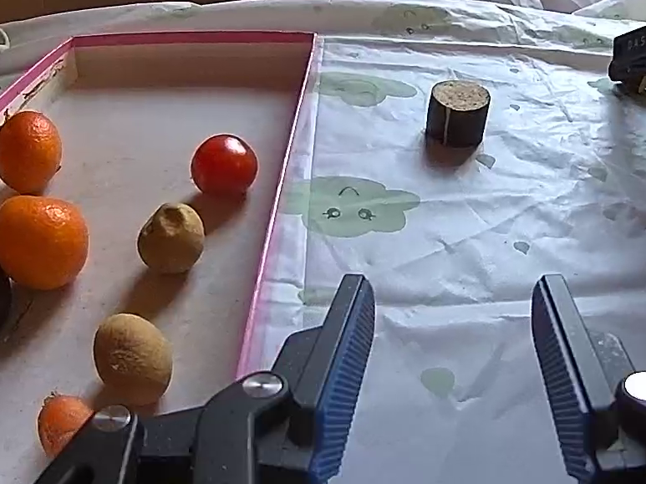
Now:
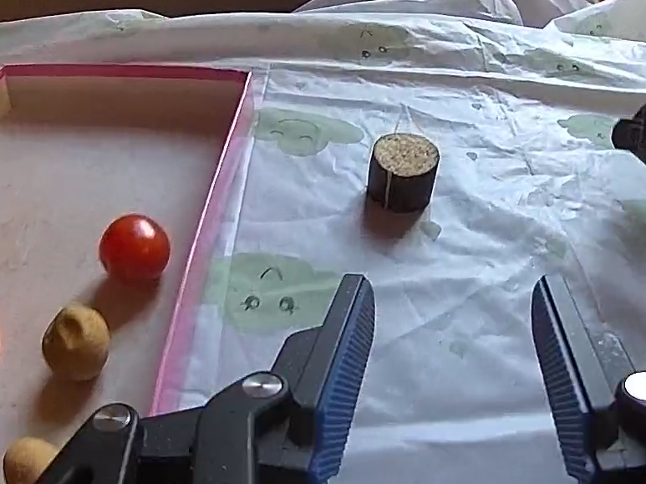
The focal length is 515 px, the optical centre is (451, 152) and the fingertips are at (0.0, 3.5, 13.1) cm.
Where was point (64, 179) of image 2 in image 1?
[141, 126]
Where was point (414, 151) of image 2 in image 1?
[467, 93]
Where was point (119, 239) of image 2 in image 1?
[210, 156]
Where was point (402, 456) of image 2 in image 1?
[482, 328]
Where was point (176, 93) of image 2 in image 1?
[244, 57]
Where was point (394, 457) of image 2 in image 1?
[473, 330]
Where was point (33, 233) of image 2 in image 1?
[115, 168]
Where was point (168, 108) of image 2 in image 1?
[236, 70]
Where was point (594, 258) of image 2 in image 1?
[631, 184]
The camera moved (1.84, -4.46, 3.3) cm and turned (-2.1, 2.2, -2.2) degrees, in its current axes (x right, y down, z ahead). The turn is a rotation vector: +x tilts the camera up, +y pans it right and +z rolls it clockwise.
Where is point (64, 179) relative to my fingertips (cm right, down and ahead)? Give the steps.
Match in image 1: (141, 126)
Lens distortion: too large to triangulate
Depth ≈ 21.3 cm
Right of the camera ≈ -20.2 cm
Down from the camera ≈ 1.4 cm
From the fingertips = (right, down, depth) - fingertips = (-20.2, 1.4, 21.3) - (0.0, 3.5, 13.1) = (-20.2, -2.1, 8.2) cm
Is that point where the fingertips would close? no
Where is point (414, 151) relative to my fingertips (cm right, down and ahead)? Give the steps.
Match in image 1: (467, 93)
Lens distortion: small
With the camera's turn undone = (467, 93) rotated by (2.1, -2.2, 2.2) degrees = (450, 74)
Parallax in y = 74 - 151 = -77 px
Pixels from centre = 74 - 152 = -78 px
Depth = (focal length * move down - pixels from centre * move ahead) / parallax = (515 * (-4.46) - (-78) * 3.3) / (-77) = (-2296.9 - (-257.4)) / (-77) = -2039.5 / (-77) = 26.5 cm
Right of the camera = (x - centre x) * depth / focal length = (414 - 451) * 26.5 / 515 = -1.9 cm
Down from the camera = (y - centre y) * depth / focal length = (151 - 152) * 26.5 / 515 = -0.1 cm
From the fingertips = (right, down, depth) - fingertips = (-1.9, -0.1, 26.5) - (0.0, 3.5, 13.1) = (-1.9, -3.6, 13.4) cm
Is that point where the fingertips would close? no
